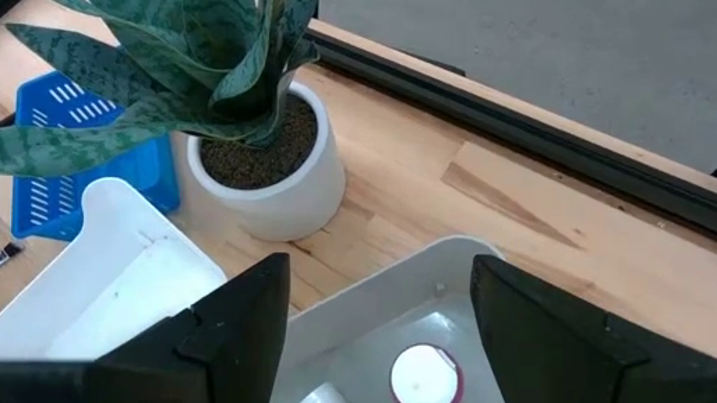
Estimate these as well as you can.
pixel 374,310 distance to camera ... 270mm
relative depth pixel 158,232 wrt pixel 681,265 ... 47mm
estimated 3D distance, pixel 681,265 to pixel 265,117 ... 270mm
Euclidean distance pixel 435,176 to pixel 158,232 ... 214mm
depth to pixel 21,14 ... 510mm
pixel 434,147 / pixel 21,14 distance ... 513mm
camera-to-pixel 435,176 distance ... 343mm
closer: pixel 434,147 or pixel 265,117 ... pixel 265,117
